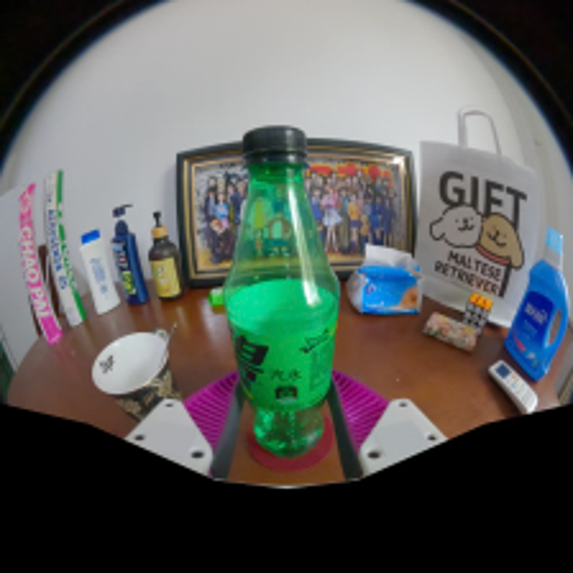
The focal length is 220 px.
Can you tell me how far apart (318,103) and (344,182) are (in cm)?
25.4

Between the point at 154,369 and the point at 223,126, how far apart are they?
0.585 meters

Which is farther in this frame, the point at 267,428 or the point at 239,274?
the point at 267,428

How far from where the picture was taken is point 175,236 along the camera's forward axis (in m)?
0.578

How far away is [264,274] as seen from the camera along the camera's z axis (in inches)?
3.98

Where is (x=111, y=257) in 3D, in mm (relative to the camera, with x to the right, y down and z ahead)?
(-603, -98, 584)

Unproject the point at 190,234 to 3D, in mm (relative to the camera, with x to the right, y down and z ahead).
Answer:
(-237, -127, 507)

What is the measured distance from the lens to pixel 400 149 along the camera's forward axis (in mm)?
445

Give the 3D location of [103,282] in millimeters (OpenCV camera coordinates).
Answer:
(-458, -8, 415)

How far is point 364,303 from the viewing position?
390 mm

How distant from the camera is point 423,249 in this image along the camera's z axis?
431 millimetres

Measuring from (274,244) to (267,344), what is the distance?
0.047 metres

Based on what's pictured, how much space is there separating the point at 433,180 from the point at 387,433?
1.599ft

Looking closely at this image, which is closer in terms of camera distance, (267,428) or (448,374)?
(267,428)

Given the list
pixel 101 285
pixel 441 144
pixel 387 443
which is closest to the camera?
pixel 387 443

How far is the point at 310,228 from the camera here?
0.340 feet

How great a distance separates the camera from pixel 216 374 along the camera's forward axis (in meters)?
0.279

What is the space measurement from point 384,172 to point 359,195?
0.357 feet

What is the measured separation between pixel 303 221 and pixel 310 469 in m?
0.210

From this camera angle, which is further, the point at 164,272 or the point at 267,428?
the point at 164,272

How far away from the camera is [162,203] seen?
54.0 cm

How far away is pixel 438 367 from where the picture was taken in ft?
0.833

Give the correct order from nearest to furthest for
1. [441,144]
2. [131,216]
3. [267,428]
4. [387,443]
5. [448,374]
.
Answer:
[387,443] < [267,428] < [448,374] < [441,144] < [131,216]
